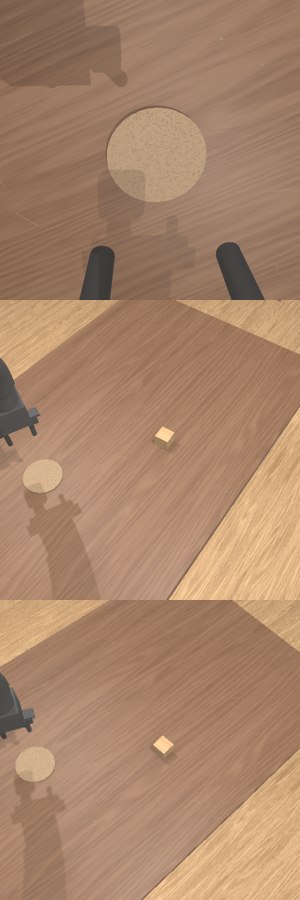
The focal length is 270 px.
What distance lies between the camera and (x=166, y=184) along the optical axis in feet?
0.899

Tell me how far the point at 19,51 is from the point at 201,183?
20.8cm

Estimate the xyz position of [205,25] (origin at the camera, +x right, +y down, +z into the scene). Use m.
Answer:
(0.048, -0.108, 0.233)

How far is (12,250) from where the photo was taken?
292 millimetres

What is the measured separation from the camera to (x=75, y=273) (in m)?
0.307

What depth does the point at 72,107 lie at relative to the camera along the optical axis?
24.9 cm

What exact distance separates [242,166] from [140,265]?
0.522 ft

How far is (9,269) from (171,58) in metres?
0.282

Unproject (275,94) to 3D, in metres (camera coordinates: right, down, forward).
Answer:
(0.120, -0.053, 0.255)

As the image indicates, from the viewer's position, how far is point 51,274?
12.01 inches

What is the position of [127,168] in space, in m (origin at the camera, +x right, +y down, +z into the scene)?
(-0.023, 0.018, 0.266)

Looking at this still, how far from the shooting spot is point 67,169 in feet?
0.877

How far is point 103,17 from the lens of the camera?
227 mm

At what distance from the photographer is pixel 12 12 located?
222 millimetres

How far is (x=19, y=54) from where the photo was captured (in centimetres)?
23.2
